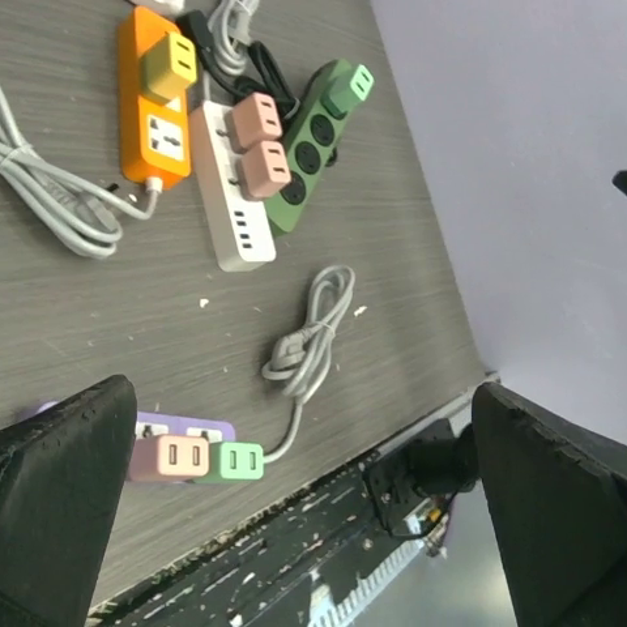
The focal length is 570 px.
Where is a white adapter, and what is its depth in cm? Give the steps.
Position in the image: (243, 242)
Edge pixels: (205, 102), (251, 270)
Apparent size = √((251 − 205)² + (270 − 102)²) = 174 px
True size ≈ 16.1 cm
Depth = focal length × true size ÷ apparent size = 570 × 16.1 ÷ 174 = 52.7 cm
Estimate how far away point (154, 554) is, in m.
0.411
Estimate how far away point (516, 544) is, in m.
0.115
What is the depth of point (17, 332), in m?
0.377
